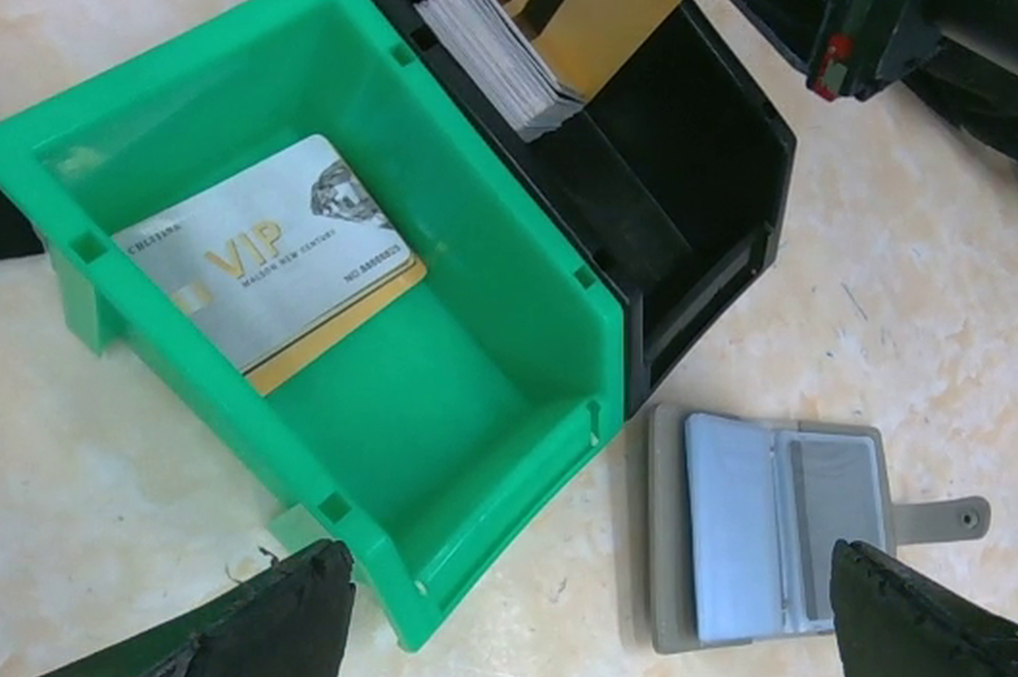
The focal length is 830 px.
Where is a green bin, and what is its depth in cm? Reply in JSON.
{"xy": [420, 441], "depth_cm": 31.8}
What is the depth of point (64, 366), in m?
0.268
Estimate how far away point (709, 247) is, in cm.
37.3
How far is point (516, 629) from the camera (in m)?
0.327
